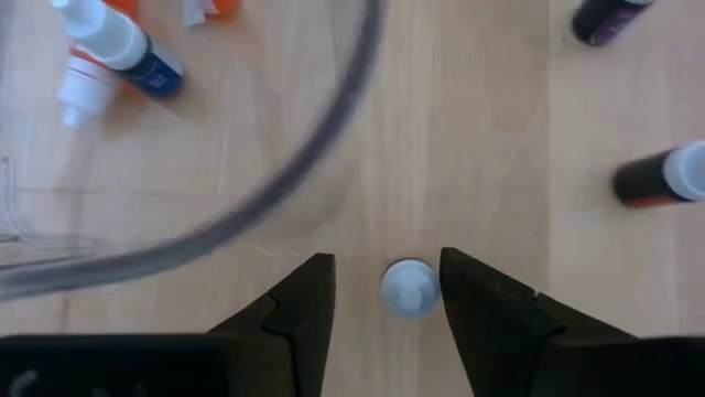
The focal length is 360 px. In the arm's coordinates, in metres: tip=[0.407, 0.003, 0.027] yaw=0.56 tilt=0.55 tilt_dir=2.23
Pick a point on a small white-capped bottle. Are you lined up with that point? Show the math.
Small white-capped bottle: at (111, 38)
Where the gripper would land: (386, 260)
Offset right in the picture ≈ -0.091 m
Offset up in the picture ≈ 0.071 m
Picture right, in the arm's axes = (cos(yaw), sin(yaw)) = (cos(0.56), sin(0.56)) = (0.847, 0.531)
Picture up, in the arm's axes = (-sin(yaw), cos(yaw)) = (-0.531, 0.847)
Move = offset right × picture right + offset up × picture up = -0.091 × (0.847, 0.531) + 0.071 × (-0.531, 0.847) = (-0.115, 0.012) m
Target = tip + move = (0.407, 0.003) + (-0.115, 0.012) = (0.292, 0.015) m
Length of the move = √((-0.115)² + 0.012²) = 0.116 m
Lined up (within 0.02 m)? 0.116 ≥ 0.02, so no
